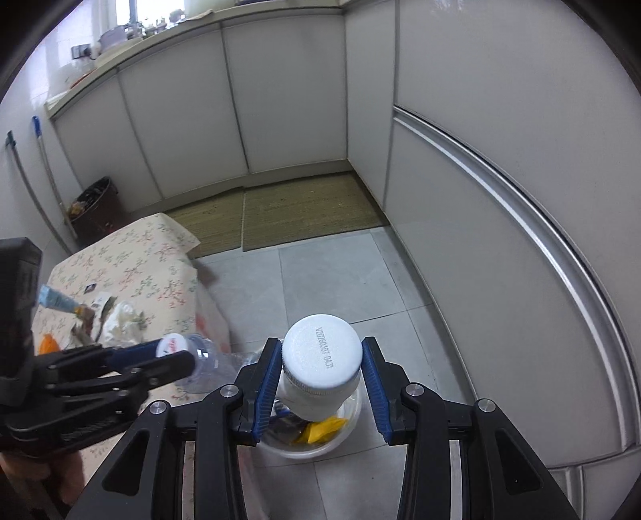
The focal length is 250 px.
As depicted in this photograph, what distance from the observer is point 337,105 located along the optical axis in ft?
2.393

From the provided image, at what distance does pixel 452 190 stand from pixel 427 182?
3.29 inches

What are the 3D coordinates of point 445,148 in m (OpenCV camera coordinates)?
(0.207, -0.224, 0.334)

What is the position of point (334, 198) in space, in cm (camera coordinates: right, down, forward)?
(4.7, -30.8, 88.5)

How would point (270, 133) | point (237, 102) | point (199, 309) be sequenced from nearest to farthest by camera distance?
1. point (199, 309)
2. point (237, 102)
3. point (270, 133)

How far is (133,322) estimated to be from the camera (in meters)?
0.270

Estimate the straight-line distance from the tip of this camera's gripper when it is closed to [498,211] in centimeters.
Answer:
30.0

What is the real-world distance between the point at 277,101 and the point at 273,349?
2.887ft

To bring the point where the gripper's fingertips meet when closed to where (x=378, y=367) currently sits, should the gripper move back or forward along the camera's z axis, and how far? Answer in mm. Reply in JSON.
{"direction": "back", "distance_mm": 35}

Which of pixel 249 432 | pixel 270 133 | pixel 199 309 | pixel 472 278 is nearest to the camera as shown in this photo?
pixel 249 432

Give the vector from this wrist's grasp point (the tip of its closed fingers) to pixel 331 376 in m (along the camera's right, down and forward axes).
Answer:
(0.003, 0.004, -0.028)

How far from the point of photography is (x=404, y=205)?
0.556 metres

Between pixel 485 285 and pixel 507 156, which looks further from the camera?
pixel 485 285

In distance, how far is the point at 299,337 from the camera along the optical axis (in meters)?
0.111

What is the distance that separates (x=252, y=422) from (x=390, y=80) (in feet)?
2.078

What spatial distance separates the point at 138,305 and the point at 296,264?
0.450m

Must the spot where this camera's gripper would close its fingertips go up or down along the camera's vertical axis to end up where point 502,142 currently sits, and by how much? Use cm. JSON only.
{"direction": "up", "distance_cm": 21.2}

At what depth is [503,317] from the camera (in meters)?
0.288

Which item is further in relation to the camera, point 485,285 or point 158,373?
point 485,285

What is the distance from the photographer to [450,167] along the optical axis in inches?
13.25

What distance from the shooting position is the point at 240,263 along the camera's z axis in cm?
71.5

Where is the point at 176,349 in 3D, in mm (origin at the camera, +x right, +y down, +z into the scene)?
(-109, 51, 157)

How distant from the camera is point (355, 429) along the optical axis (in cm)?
42.9

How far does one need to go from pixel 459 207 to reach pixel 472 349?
0.250 m

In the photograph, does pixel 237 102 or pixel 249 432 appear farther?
pixel 237 102

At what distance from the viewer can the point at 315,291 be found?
640 mm

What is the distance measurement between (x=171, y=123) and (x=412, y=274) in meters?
0.960
